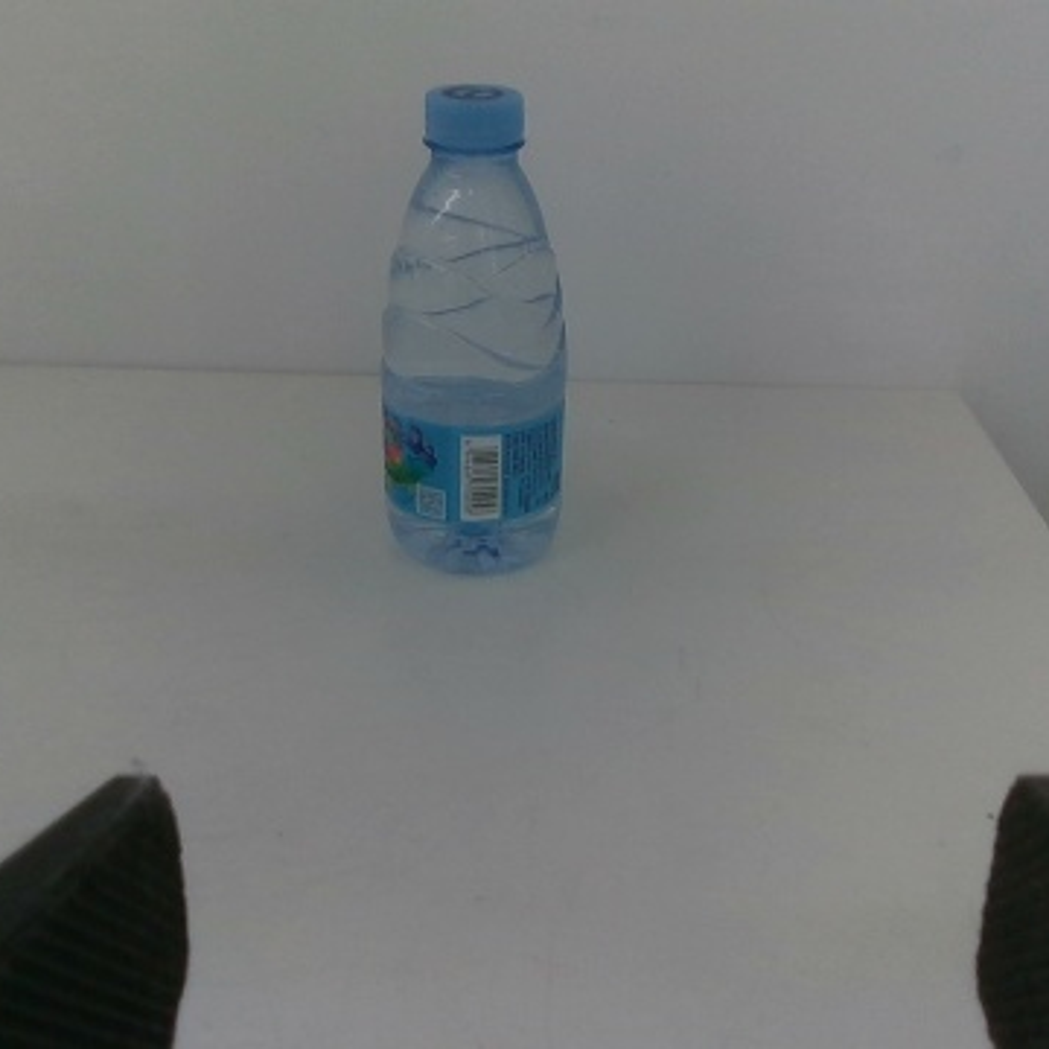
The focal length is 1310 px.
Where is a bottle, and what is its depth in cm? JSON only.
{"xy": [473, 365], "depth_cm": 44.3}
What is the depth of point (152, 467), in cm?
54.8
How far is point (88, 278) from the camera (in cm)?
61.8
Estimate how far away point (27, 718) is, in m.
0.399
